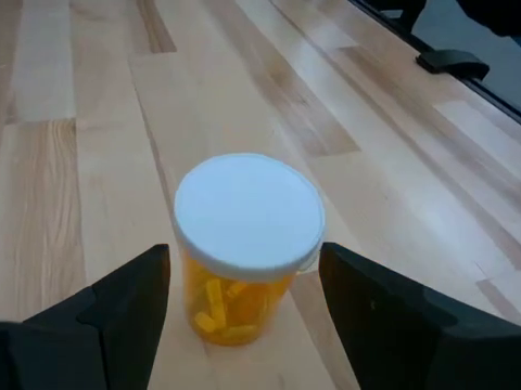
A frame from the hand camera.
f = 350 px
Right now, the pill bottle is two centimetres from the gripper tips.
